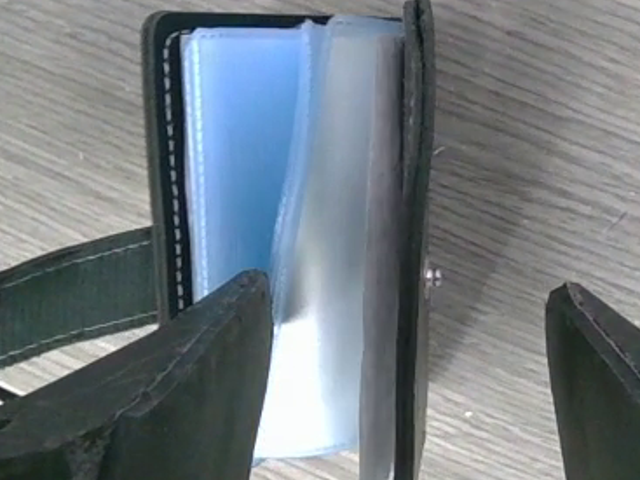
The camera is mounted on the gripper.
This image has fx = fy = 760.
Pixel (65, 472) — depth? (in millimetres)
Roughly 68 millimetres
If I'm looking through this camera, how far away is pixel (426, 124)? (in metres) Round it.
Roughly 0.14 metres
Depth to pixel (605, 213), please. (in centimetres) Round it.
Roughly 19 centimetres
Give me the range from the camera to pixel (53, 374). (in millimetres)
Roughly 251 millimetres
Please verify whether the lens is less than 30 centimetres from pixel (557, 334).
Yes
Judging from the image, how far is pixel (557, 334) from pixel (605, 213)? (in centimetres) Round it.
Roughly 7 centimetres
